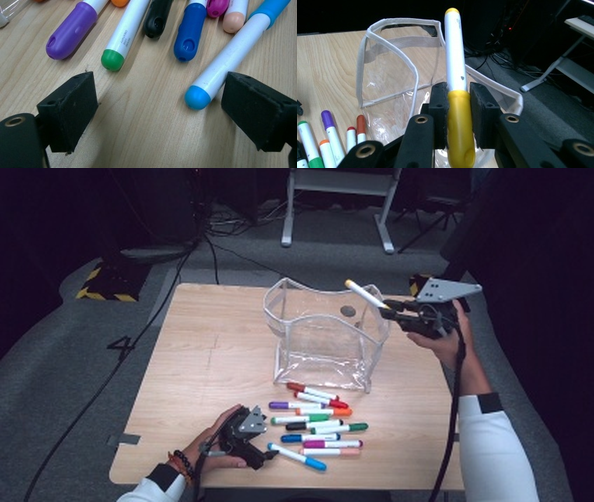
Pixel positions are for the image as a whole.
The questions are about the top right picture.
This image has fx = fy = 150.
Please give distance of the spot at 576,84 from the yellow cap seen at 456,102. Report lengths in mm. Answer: 2242 mm.
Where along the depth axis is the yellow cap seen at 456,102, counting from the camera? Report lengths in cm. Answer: 9.2 cm.
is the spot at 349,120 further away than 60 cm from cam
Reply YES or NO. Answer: NO.
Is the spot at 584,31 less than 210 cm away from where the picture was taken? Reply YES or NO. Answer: YES.
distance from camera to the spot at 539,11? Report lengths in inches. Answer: 61.3 in.
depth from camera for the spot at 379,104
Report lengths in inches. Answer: 14.8 in.
